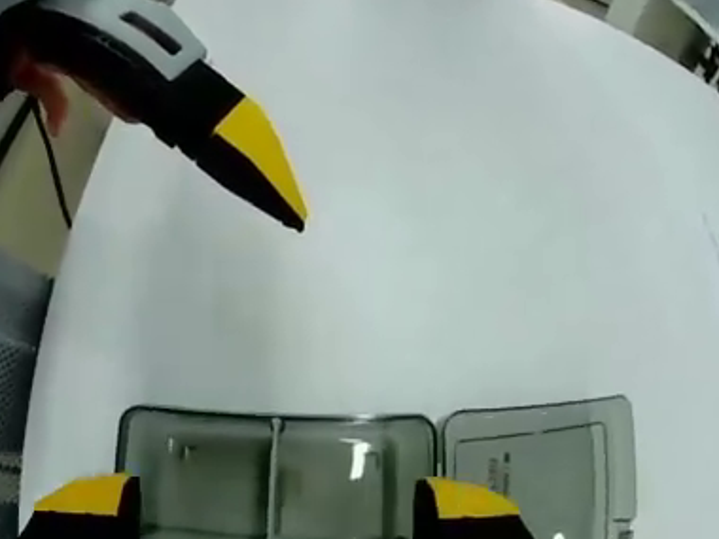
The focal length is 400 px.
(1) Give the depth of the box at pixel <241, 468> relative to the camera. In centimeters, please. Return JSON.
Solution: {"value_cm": 15.5}
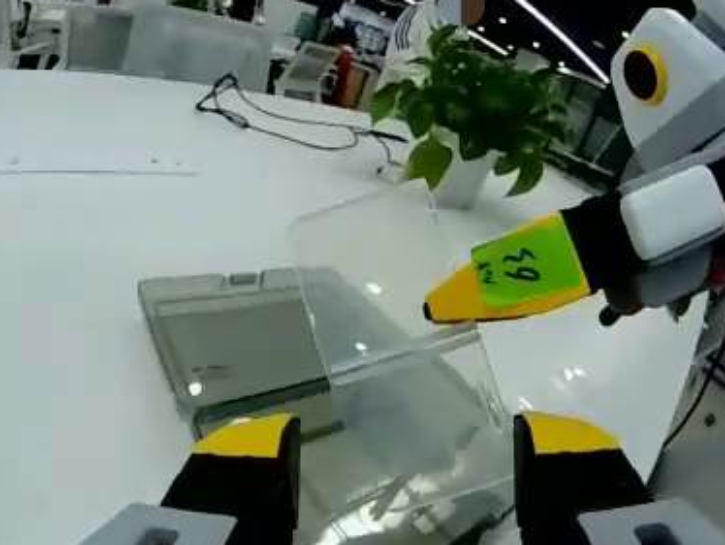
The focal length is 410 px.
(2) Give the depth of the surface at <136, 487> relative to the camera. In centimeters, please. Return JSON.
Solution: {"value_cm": 16.3}
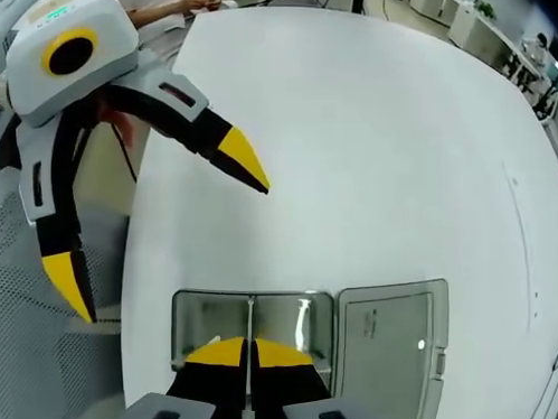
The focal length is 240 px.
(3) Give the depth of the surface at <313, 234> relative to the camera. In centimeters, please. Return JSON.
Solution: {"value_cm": 21.7}
